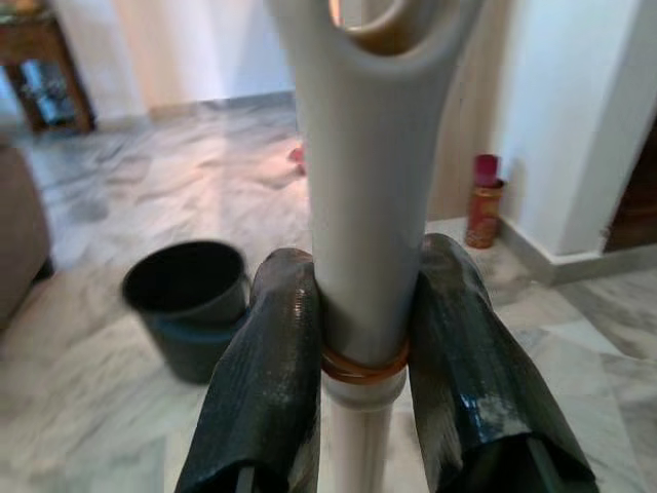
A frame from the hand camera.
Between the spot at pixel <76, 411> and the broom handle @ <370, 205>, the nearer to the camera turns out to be the broom handle @ <370, 205>.
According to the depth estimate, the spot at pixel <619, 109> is 97.7 centimeters from the camera.
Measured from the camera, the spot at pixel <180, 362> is 98.9 centimeters away.
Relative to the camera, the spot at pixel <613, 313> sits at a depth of 115.9 centimeters.
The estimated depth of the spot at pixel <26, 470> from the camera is 90.8 centimeters.
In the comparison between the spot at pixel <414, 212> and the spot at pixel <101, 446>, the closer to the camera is the spot at pixel <414, 212>.
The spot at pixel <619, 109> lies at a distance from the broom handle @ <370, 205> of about 116.4 centimeters.
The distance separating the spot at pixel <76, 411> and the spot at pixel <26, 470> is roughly 14.3 centimeters.
